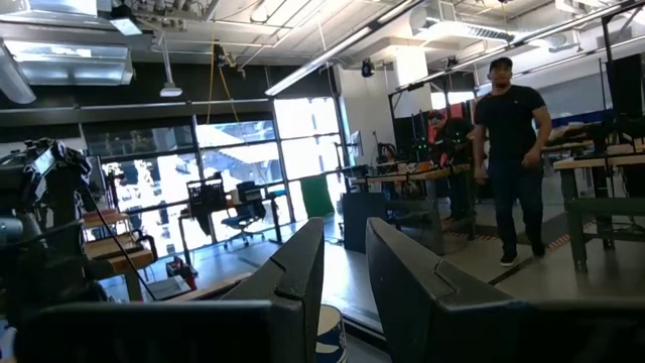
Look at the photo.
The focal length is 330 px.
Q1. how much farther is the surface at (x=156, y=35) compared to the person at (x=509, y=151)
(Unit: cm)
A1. 74 cm

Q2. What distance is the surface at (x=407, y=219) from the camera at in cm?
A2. 311 cm

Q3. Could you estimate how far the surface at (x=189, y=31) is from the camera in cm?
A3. 303 cm

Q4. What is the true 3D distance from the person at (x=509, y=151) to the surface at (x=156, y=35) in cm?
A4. 293 cm

